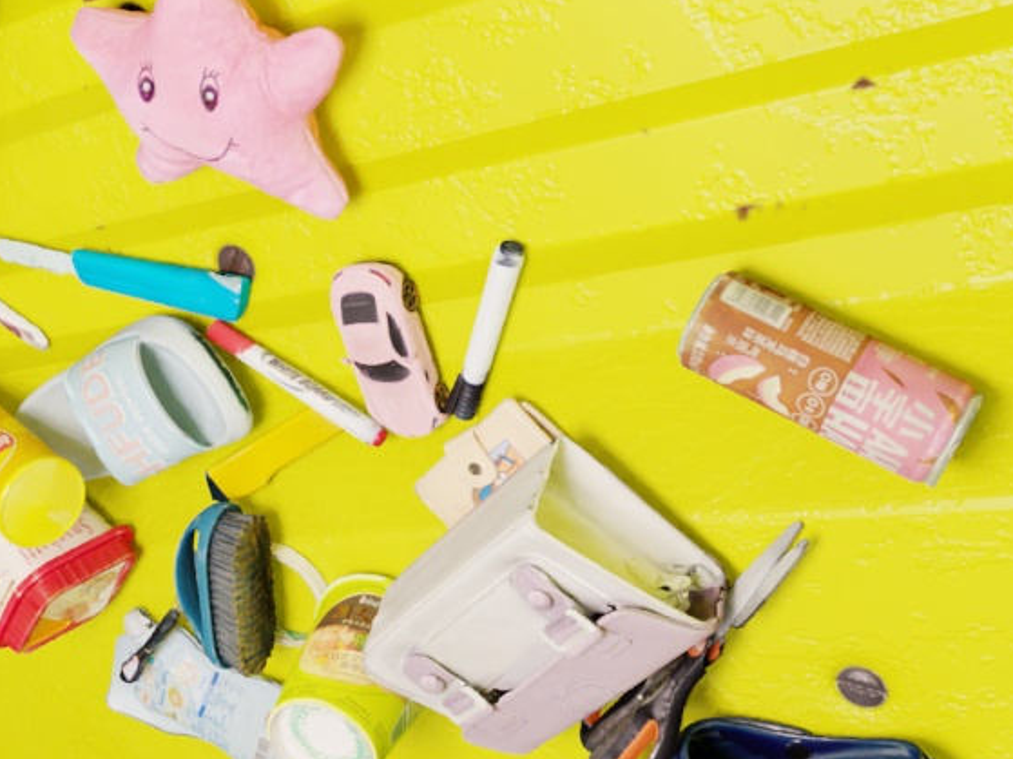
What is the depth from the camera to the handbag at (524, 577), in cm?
103.0
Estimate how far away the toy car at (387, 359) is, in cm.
104.1
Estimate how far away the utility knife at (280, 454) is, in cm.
115.7
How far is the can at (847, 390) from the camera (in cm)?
86.6
